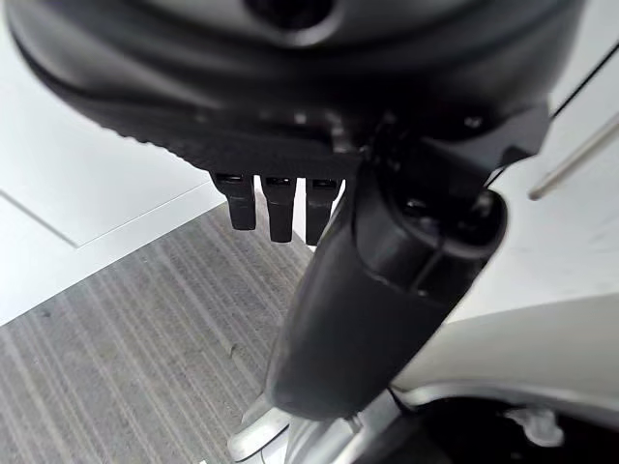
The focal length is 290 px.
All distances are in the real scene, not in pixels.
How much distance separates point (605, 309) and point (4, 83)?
1.865ft

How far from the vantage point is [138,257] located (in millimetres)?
757

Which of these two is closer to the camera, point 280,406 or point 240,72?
point 240,72

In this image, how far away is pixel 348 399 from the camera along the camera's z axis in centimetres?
8.1

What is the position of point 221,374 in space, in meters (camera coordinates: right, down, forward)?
(-0.225, 0.295, 0.653)

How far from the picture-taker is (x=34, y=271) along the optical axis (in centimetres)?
54.8

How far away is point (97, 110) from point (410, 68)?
6.0 cm

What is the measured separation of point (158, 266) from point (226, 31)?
81.9 cm

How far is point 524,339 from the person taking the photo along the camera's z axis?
9.5cm

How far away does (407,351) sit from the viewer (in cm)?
6.8

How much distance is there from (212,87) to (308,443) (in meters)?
0.102

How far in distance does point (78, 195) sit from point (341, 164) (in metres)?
0.598

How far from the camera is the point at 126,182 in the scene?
0.540 meters

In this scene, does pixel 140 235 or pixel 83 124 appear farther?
pixel 140 235

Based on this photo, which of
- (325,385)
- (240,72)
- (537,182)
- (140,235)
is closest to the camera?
(240,72)

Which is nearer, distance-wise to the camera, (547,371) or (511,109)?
(511,109)

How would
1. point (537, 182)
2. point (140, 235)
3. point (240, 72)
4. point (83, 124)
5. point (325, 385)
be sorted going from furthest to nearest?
point (140, 235) → point (83, 124) → point (537, 182) → point (325, 385) → point (240, 72)

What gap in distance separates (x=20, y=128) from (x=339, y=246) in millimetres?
520

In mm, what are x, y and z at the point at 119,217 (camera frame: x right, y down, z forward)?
(-410, -50, 593)

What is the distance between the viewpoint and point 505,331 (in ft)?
0.337

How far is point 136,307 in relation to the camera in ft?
2.309

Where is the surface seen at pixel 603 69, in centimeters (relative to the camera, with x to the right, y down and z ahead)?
(16.8, -10.4, 17.3)

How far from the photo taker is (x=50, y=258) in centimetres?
55.1
